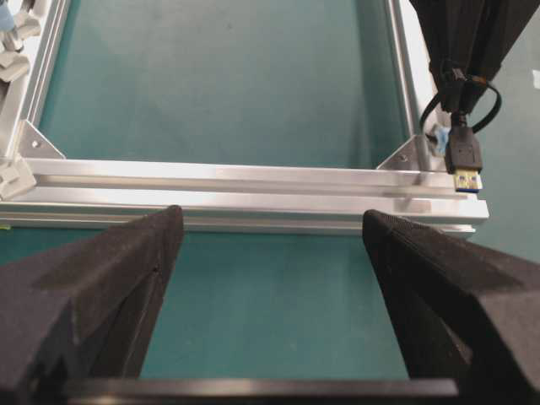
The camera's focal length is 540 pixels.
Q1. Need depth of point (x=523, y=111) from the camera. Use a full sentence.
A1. Along the camera's viewing axis, point (x=523, y=111) is 38.4 centimetres out.

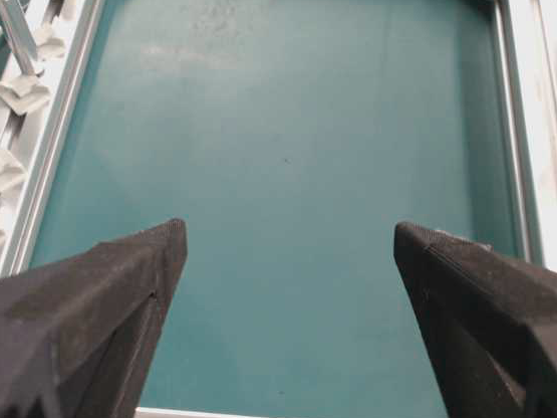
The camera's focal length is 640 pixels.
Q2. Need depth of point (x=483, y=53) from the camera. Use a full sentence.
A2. Along the camera's viewing axis, point (x=483, y=53) is 39.5 centimetres out.

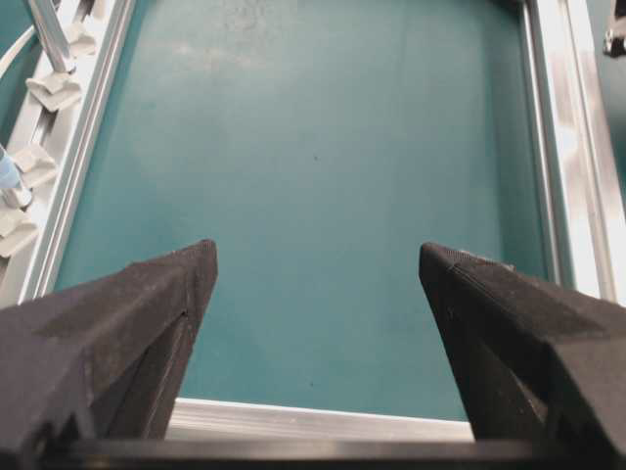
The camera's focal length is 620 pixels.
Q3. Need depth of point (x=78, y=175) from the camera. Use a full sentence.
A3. Along the camera's viewing axis, point (x=78, y=175) is 31.5 centimetres out.

